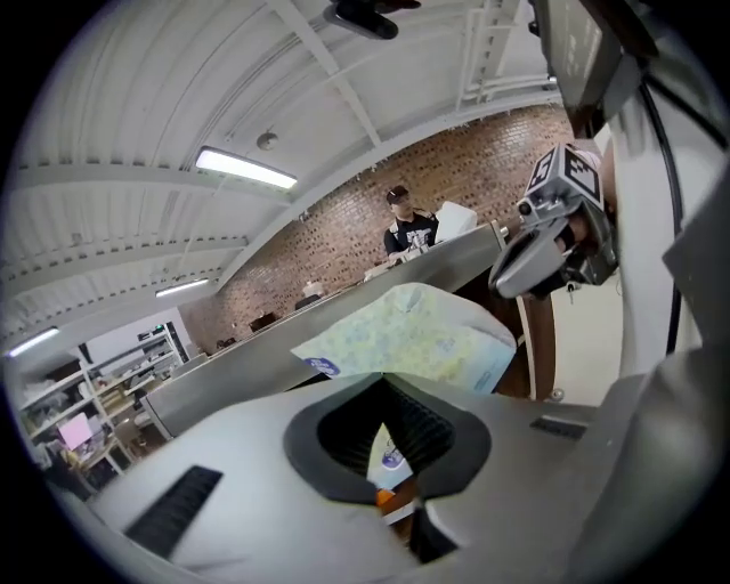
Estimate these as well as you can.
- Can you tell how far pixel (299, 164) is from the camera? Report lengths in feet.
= 5.8
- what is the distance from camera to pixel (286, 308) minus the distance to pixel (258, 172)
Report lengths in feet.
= 4.8
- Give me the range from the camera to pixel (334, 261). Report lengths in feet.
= 7.6
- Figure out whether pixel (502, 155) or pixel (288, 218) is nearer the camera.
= pixel (502, 155)
